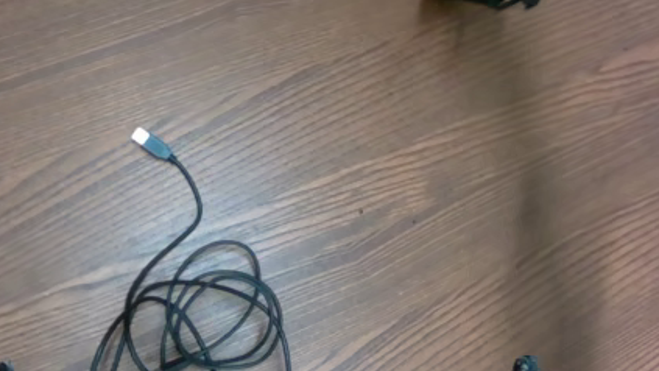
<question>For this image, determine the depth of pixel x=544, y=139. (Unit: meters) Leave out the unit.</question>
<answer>0.628</answer>
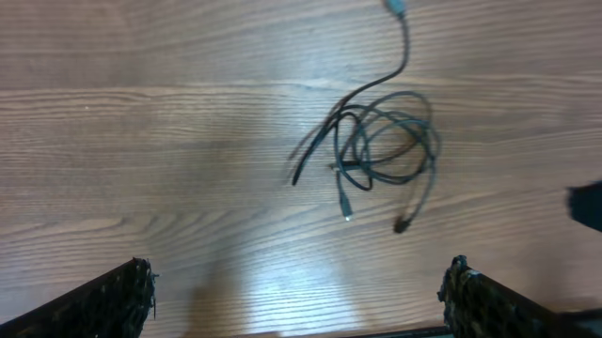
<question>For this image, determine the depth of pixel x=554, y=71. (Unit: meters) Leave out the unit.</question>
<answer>0.415</answer>
